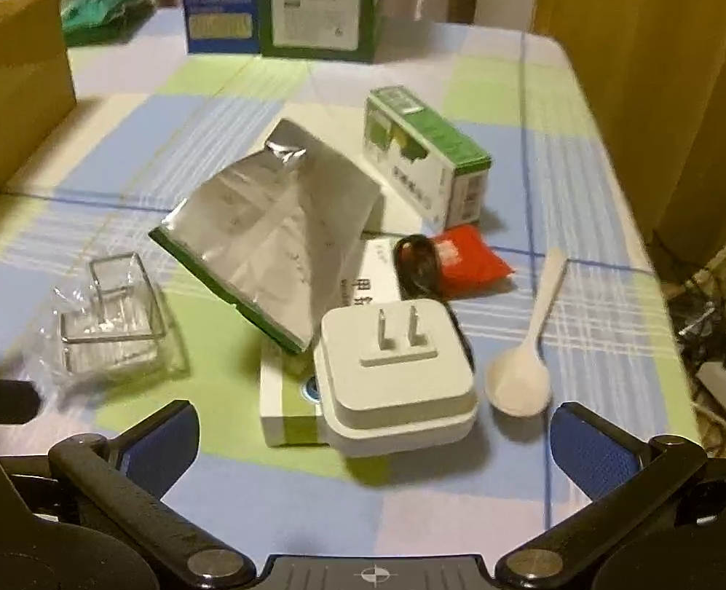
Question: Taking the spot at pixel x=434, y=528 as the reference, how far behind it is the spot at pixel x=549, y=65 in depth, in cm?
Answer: 36.4 cm

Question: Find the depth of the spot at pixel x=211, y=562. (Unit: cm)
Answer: 5.9 cm

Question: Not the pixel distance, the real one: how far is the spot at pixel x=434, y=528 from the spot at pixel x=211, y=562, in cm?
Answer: 18.5 cm

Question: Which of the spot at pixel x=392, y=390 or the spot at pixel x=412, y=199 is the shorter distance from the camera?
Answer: the spot at pixel x=392, y=390

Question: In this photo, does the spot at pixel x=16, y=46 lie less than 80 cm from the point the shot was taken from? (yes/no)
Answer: yes

